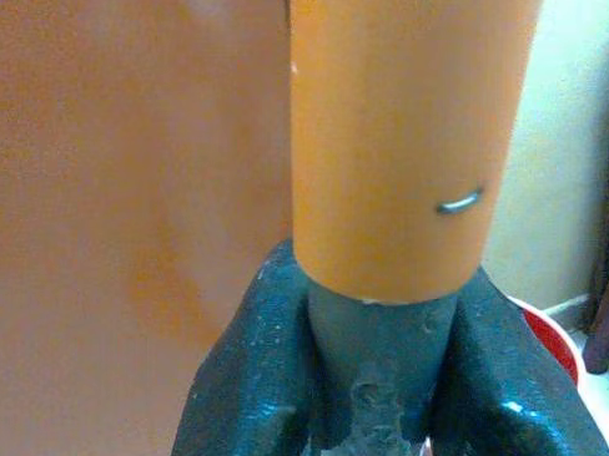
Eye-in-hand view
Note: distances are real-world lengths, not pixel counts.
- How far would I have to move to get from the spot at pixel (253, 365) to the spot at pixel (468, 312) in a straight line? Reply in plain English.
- Estimated: 3.0 cm.
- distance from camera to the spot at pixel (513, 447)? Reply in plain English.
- Close to 5.6 cm.
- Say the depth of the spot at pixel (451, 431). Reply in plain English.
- Somewhere near 6.9 cm.
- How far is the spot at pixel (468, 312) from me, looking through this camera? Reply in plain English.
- Somewhere near 6.8 cm.
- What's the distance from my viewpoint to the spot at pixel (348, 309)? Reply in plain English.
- That's 6.1 cm.
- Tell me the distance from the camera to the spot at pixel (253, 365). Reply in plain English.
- Roughly 6.2 cm.
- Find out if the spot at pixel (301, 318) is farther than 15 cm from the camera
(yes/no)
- no
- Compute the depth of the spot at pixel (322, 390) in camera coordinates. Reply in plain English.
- Looks like 7.2 cm.
